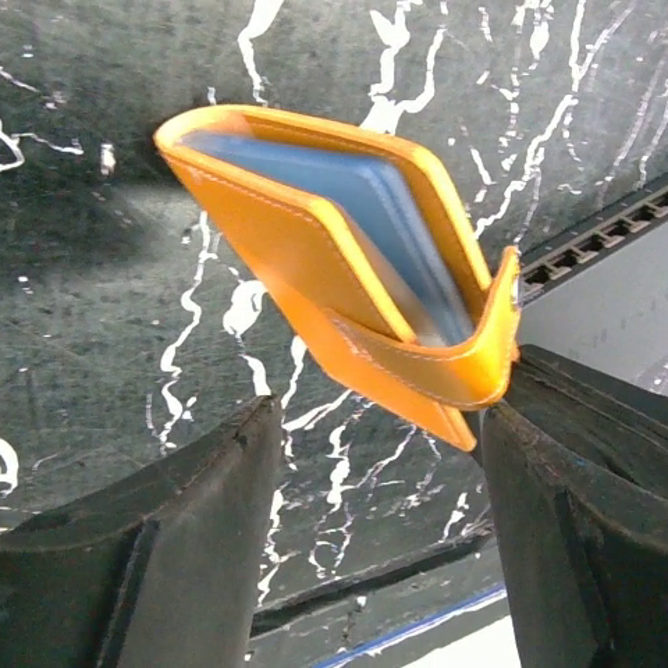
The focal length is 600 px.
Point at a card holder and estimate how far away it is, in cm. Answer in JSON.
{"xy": [287, 228], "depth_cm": 12.5}
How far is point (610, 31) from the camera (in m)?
0.210
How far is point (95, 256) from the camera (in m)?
0.163
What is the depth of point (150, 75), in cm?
14.4
